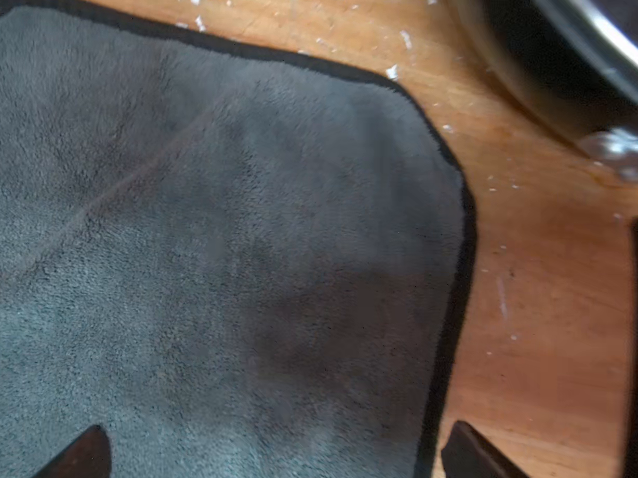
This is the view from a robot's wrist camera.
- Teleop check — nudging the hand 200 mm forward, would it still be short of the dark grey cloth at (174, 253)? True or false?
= False
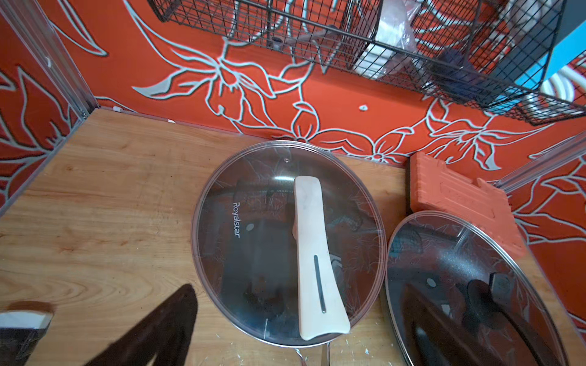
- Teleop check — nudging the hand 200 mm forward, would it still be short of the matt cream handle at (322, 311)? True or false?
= False
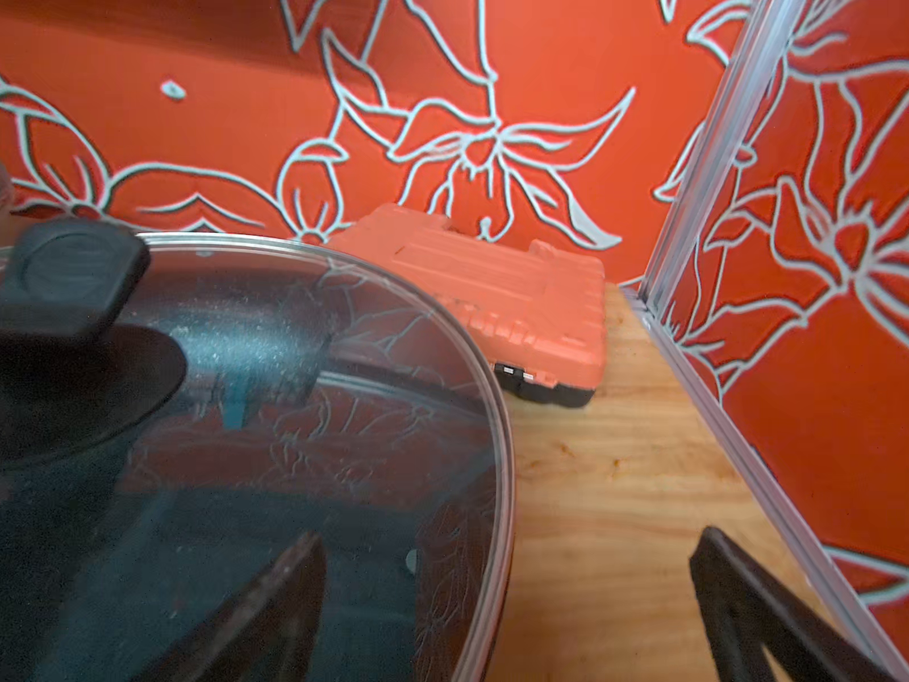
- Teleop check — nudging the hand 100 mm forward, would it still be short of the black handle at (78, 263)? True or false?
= False
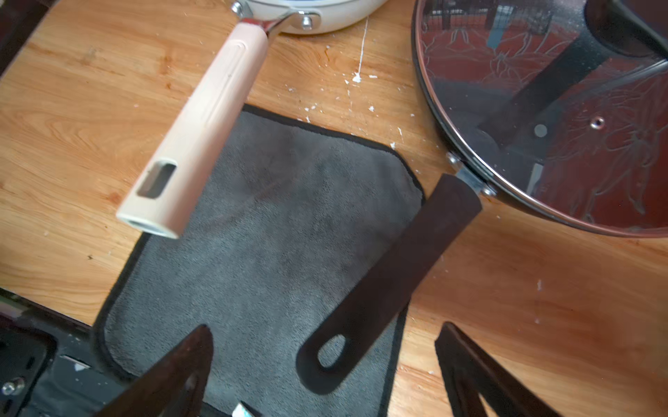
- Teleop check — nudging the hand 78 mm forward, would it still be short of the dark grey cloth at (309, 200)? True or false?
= True
